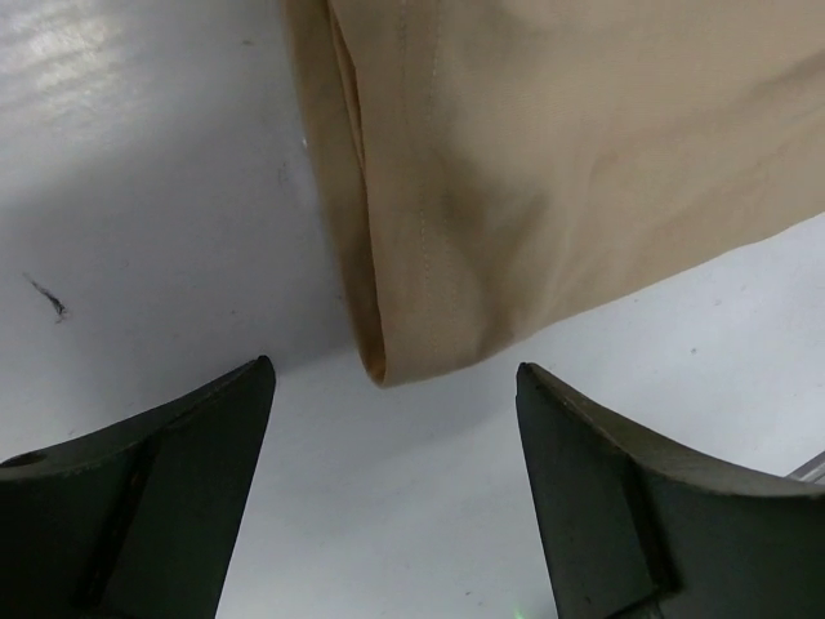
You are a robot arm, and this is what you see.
Input: How far away along the pointing direction is the tan cloth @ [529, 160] from the gripper fingertips in inches?
Output: 1.2
Input: So if I just push forward from here, do I pass within 1 inch of the tan cloth?
Output: nope
